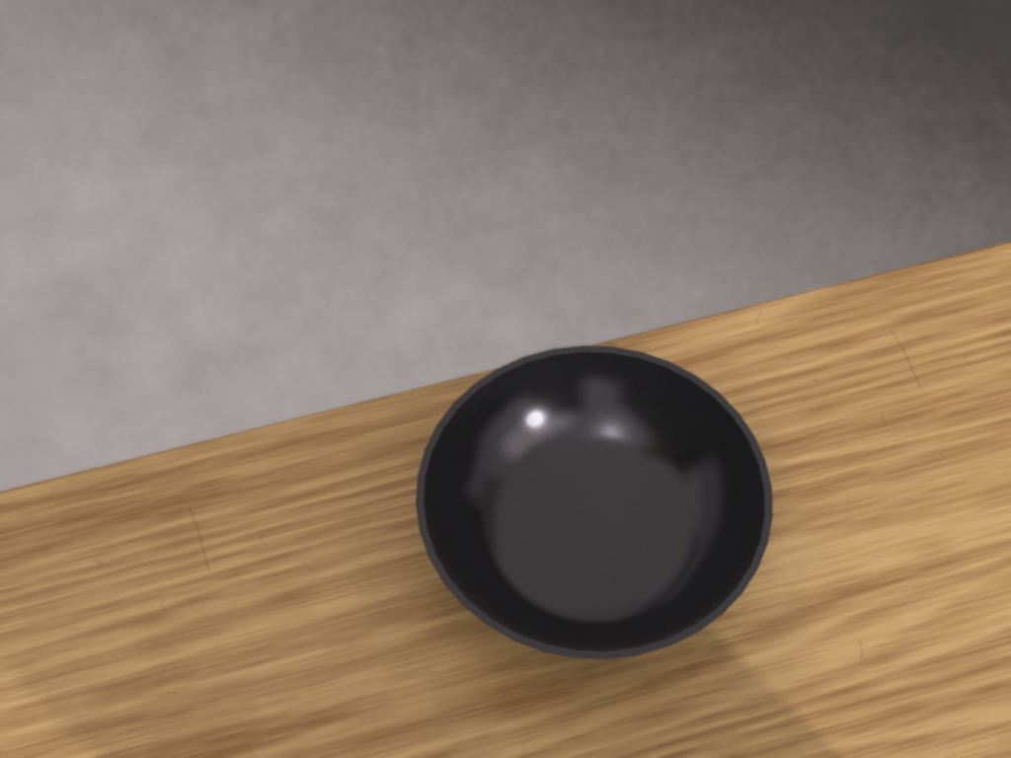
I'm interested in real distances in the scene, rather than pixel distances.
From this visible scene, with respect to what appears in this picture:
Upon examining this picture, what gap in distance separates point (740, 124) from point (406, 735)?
1410 mm

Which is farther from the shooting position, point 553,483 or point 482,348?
point 482,348

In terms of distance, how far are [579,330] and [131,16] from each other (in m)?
0.561

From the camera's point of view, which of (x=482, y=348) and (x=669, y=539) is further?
(x=482, y=348)

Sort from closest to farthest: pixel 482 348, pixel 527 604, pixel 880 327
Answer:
pixel 527 604, pixel 880 327, pixel 482 348

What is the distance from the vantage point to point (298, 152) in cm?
218.4

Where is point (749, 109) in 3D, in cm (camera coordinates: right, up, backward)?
(23.2, 25.6, -221.5)

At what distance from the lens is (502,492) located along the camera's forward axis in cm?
91.9

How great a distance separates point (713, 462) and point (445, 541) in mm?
111

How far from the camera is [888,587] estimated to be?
904mm

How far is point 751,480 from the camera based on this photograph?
0.895m

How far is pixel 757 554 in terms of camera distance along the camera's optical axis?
87.1 centimetres

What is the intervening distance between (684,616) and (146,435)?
120.6cm

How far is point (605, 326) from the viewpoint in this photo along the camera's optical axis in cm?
208.5

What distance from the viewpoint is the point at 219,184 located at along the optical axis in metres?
2.165

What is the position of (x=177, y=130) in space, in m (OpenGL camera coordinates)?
(-0.309, 0.234, -2.197)

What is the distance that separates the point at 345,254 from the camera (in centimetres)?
212.4

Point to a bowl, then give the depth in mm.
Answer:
(594, 502), 919 mm
